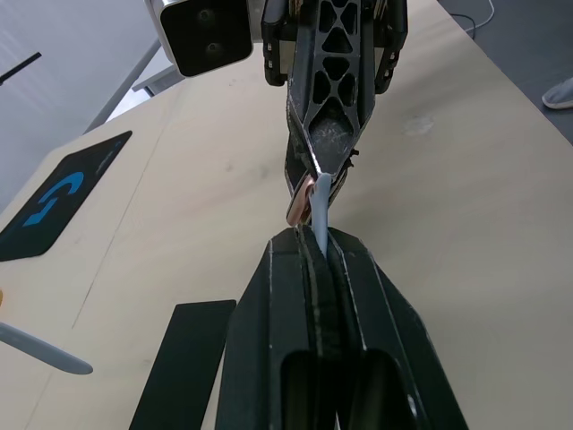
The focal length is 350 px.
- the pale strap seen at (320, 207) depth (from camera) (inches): 3.4
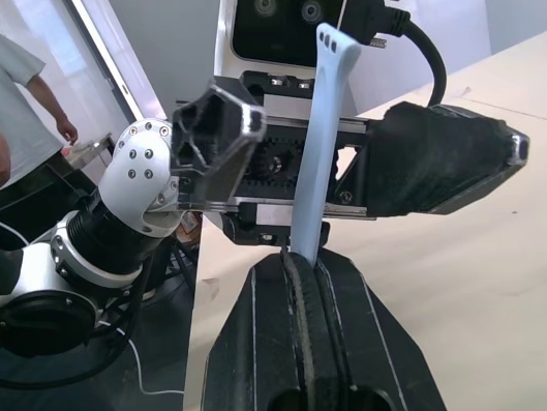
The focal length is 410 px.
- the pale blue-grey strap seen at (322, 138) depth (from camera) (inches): 3.2
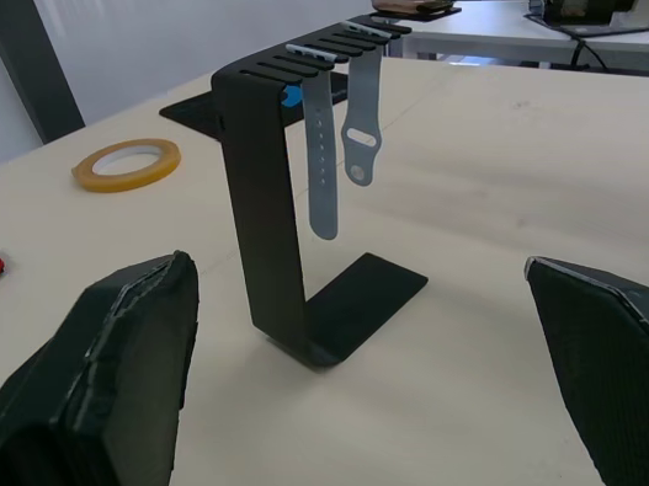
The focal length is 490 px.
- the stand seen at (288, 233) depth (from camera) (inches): 8.7
